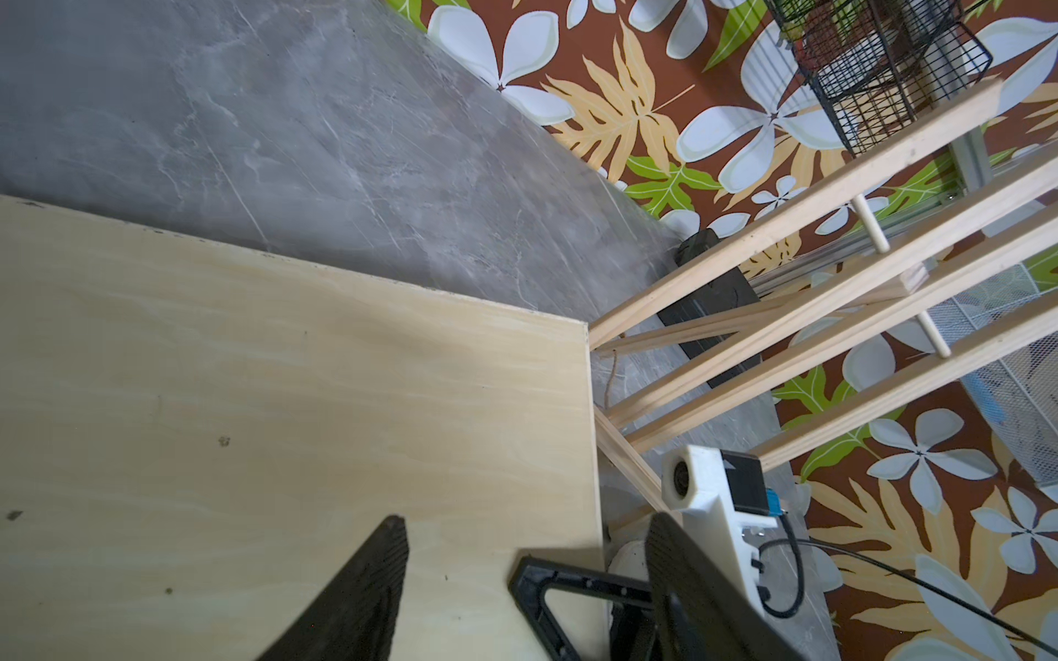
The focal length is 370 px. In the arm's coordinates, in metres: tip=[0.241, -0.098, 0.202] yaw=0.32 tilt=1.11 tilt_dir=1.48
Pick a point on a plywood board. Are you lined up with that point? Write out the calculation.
Plywood board: at (287, 372)
Spot straight below the gripper: (332, 540)
Error right in the image ~ -0.054 m
Error up in the image ~ 0.065 m
Image right, in the arm's axes = (cos(yaw), sin(yaw)) = (cos(0.32), sin(0.32)) = (0.949, 0.315)
Image up, in the arm's axes = (-sin(yaw), cos(yaw)) = (-0.315, 0.949)
Move = error right * image right + error up * image up = -0.054 * (0.949, 0.315) + 0.065 * (-0.315, 0.949) = (-0.072, 0.045) m
Goal = tip + move = (0.241, -0.098) + (-0.072, 0.045) = (0.169, -0.053) m
Distance to move = sqrt((-0.072)**2 + 0.045**2) = 0.085 m
Lined up (within 0.02 m)? 0.085 >= 0.02, so no
